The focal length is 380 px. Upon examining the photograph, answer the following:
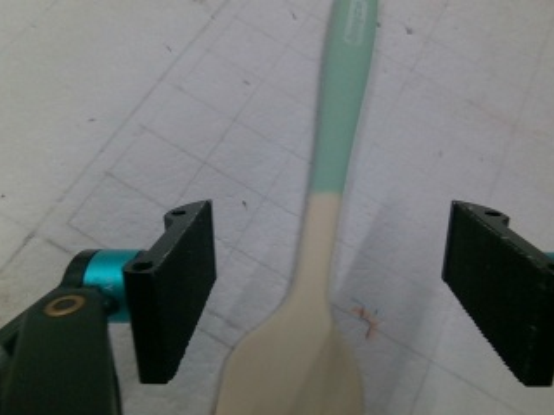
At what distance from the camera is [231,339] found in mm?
112

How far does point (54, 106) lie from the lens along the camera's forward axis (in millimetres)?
129

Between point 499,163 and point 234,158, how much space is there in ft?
0.33

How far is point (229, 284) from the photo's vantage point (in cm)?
11.7

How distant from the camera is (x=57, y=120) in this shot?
0.419 ft

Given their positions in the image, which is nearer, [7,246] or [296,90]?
[7,246]

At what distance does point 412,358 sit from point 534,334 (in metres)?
0.06

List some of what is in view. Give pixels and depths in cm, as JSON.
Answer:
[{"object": "spatula", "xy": [341, 130], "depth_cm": 13.7}]

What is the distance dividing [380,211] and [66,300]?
97 mm

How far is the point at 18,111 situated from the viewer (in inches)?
5.01

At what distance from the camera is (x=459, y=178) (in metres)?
0.14

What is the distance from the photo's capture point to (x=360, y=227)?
12.7cm

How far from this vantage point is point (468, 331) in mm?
119

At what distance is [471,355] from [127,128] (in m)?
0.14

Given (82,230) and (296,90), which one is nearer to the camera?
(82,230)

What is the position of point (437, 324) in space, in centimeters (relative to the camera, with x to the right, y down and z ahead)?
(5.2, 3.8, 11.9)

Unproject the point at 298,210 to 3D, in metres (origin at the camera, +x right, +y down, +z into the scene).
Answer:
(0.007, 0.001, 0.126)
